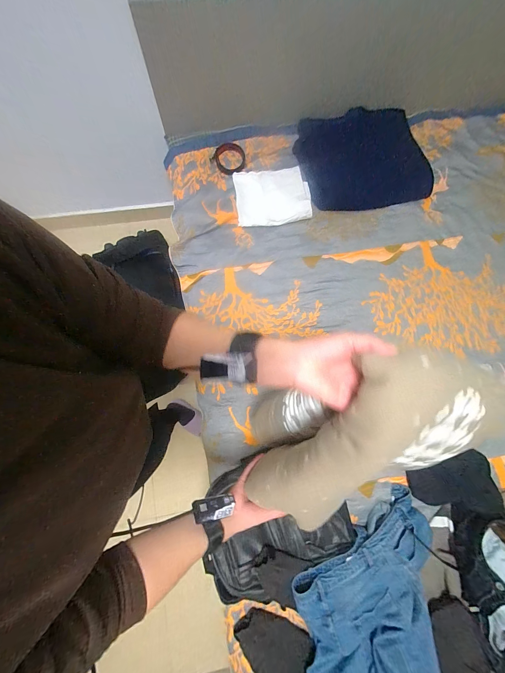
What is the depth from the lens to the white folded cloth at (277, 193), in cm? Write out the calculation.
Opposite edges: (235, 202), (310, 192)
Real size across the line of sight ≈ 30.0 cm
Apparent size = √((310 − 235)² + (202 − 192)²) = 76 px
Focal length ≈ 250 px
Depth = focal length × real size / apparent size = 250 × 30.0 / 76 = 98.7 cm
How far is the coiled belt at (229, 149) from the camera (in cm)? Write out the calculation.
Opposite edges: (229, 142), (229, 175)
Real size across the line of sight ≈ 13.8 cm
Apparent size = 175 − 142 = 33 px
Depth = focal length × real size / apparent size = 250 × 13.8 / 33 = 104.5 cm
